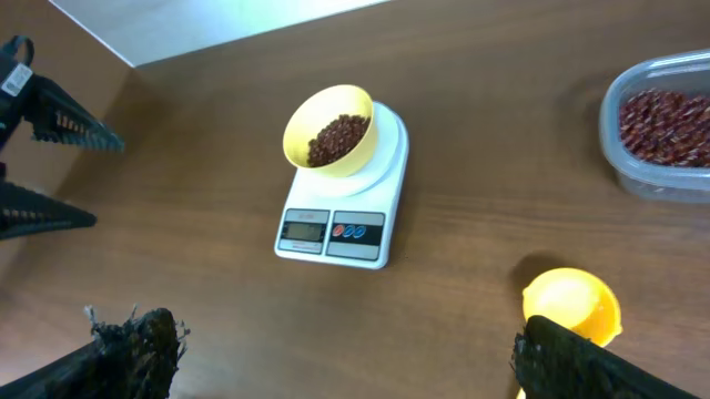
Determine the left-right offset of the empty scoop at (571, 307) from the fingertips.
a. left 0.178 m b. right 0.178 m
b.
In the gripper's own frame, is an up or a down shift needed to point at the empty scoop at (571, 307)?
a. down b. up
a.
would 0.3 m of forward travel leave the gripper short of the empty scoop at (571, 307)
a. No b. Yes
a.
